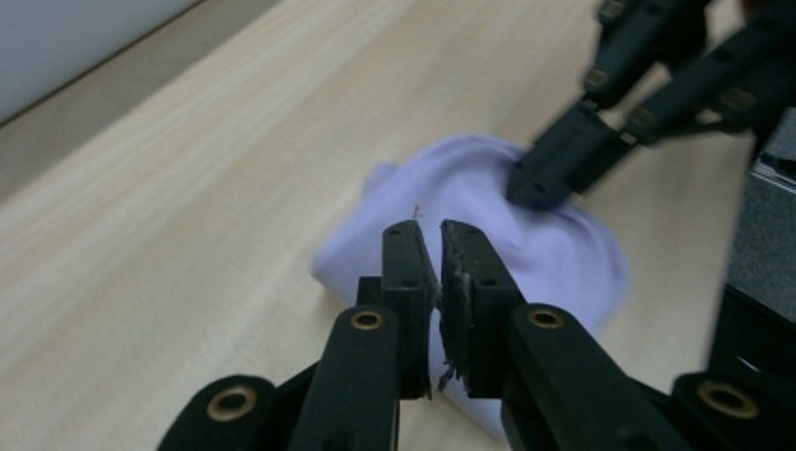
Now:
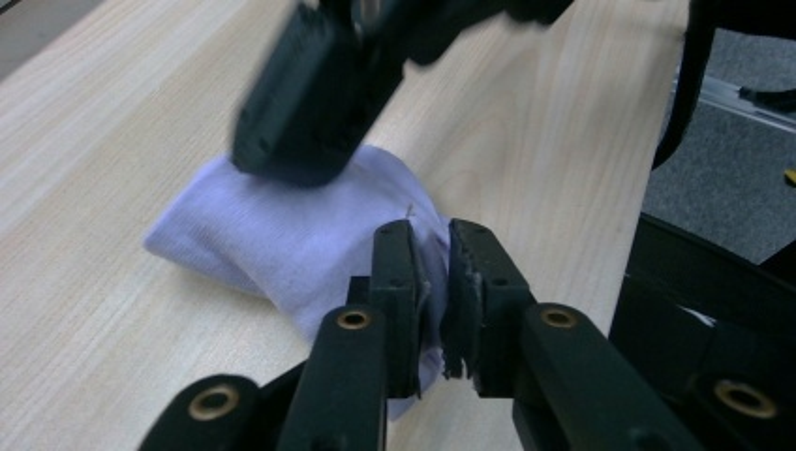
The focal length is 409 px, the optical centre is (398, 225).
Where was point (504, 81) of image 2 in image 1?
hidden
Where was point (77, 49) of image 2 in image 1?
[235, 57]
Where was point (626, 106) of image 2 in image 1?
[713, 159]
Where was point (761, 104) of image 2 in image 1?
[782, 171]
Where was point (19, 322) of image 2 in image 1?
[196, 288]
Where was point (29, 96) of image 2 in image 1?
[196, 94]
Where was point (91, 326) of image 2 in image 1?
[256, 299]
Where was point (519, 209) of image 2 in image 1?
[623, 240]
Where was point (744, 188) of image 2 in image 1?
[763, 251]
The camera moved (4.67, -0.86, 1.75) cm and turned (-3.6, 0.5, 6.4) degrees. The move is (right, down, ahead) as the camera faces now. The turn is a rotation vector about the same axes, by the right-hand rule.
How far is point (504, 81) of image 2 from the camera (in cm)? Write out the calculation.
Match in image 1: hidden, so can't triangulate
Depth ≈ 17.9 cm
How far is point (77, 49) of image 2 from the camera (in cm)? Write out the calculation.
Match in image 1: (235, 57)
Lens distortion: small
Corrected for the turn = (235, 57) rotated by (3.6, -0.5, -6.4) degrees = (207, 46)
Shift in x = 207 - 77 = 130 px
Pixels from centre = 207 - 398 = -191 px
Depth = (focal length * move right - pixels from centre * move ahead) / shift = (409 * 4.67 - (-191) * 1.75) / 130 = (1910.03 - (-334.25)) / 130 = 2244.28 / 130 = 17.3 cm
